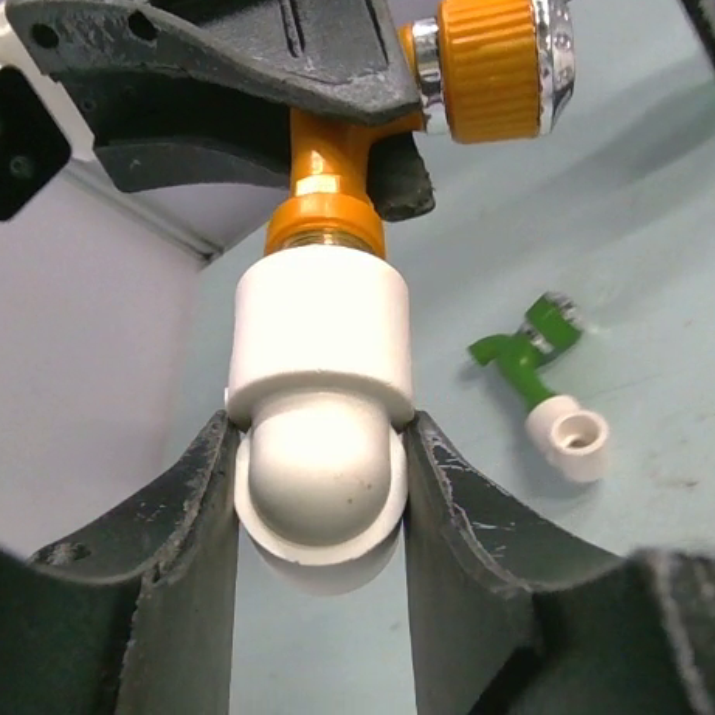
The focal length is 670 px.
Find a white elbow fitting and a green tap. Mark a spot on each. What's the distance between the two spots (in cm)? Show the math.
White elbow fitting: pixel (318, 393), depth ≈ 12.1 cm
Green tap: pixel (525, 349), depth ≈ 47.5 cm
Offset across the image ≈ 13.6 cm
Depth offset = 47.5 − 12.1 = 35.4 cm
Straight-line distance = √(offset across the image² + depth offset²) = √(13.6² + 35.4²) = 37.9 cm
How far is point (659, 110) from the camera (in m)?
0.52
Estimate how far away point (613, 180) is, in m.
0.52
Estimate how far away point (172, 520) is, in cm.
8.7
